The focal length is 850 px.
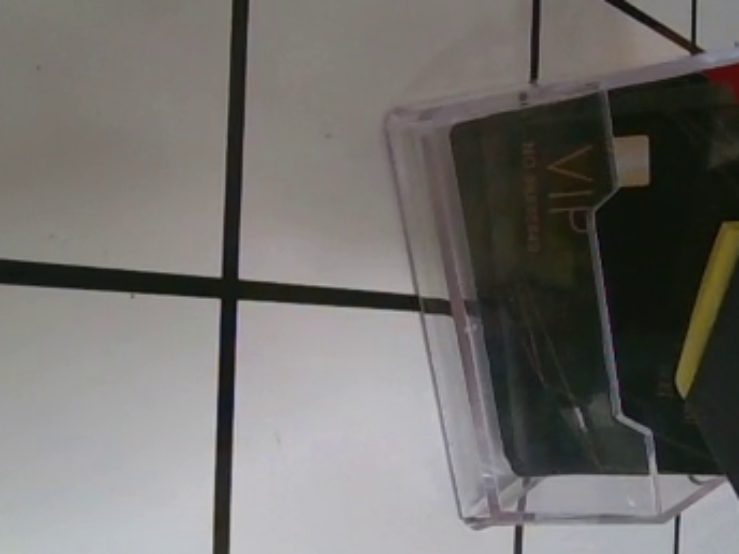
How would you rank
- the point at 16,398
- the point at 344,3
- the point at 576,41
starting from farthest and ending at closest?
the point at 576,41 → the point at 344,3 → the point at 16,398

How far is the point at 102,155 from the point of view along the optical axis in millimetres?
147

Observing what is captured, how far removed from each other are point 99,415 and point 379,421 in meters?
0.069

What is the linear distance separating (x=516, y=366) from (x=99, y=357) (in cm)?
10.4

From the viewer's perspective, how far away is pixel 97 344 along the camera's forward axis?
0.477ft

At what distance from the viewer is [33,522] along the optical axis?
0.136 metres

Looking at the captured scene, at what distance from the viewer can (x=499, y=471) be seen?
219mm

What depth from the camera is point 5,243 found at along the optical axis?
0.135 metres

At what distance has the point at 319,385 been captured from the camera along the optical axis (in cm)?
18.1

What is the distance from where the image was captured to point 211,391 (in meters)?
0.161

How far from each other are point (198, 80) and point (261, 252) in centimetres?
3.5

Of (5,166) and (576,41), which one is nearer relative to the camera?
(5,166)

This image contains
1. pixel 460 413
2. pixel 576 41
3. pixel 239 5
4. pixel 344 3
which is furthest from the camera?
pixel 576 41

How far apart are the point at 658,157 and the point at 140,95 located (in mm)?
106

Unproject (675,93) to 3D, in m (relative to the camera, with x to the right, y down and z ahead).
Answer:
(0.066, -0.039, 0.185)

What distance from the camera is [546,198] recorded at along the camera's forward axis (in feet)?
0.636

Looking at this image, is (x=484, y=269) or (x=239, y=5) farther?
(x=484, y=269)

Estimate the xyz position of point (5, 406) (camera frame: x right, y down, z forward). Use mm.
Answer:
(-58, 21, 134)

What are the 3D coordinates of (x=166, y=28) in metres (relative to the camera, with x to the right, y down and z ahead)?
(-0.037, -0.045, 0.157)

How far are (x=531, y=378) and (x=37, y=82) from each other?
0.418 ft

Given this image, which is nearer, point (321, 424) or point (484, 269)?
point (321, 424)

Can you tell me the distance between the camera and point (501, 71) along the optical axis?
229 mm
